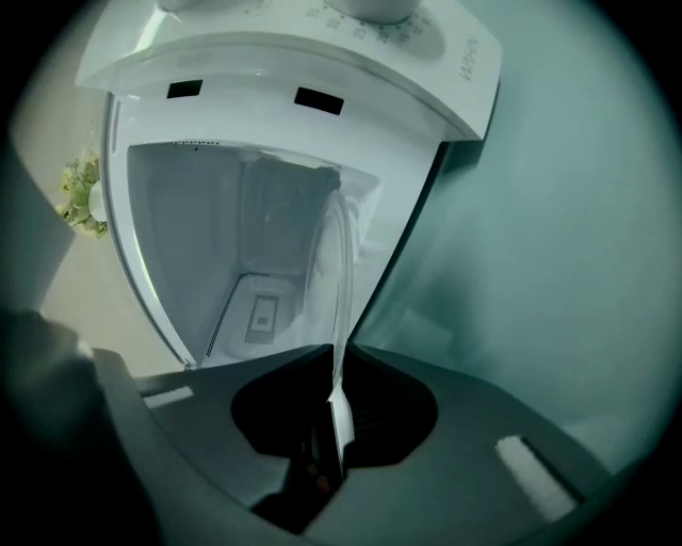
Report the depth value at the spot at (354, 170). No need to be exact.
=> 10 centimetres.
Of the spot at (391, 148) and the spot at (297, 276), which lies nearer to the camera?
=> The spot at (391, 148).
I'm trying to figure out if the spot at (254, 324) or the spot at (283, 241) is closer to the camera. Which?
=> The spot at (254, 324).
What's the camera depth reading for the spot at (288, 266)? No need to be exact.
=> 43 centimetres.
